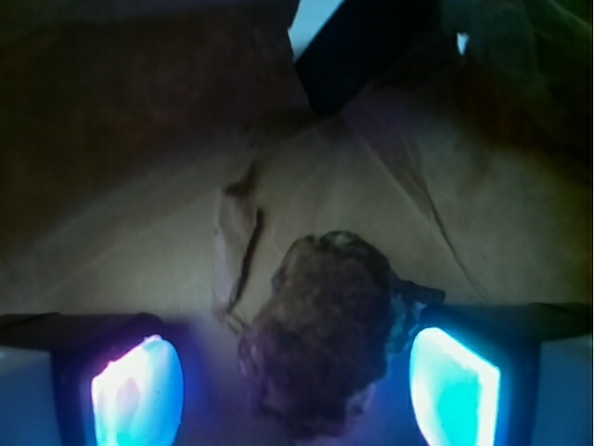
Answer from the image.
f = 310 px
measured distance the bag seen at (139, 187) to the spot at pixel (93, 312) = 32 mm
the spot at pixel (574, 237) to the spot at pixel (174, 85) dist = 103 mm
measured depth of the bag seen at (139, 187) = 76 mm
distance the spot at pixel (175, 95) to the spot at pixel (233, 237) = 38 mm
the spot at pixel (174, 85) distance from viewpoint = 74 mm
the spot at pixel (265, 85) to the spot at pixel (267, 287) dist = 51 mm
camera range to the spot at pixel (175, 95) = 75 mm
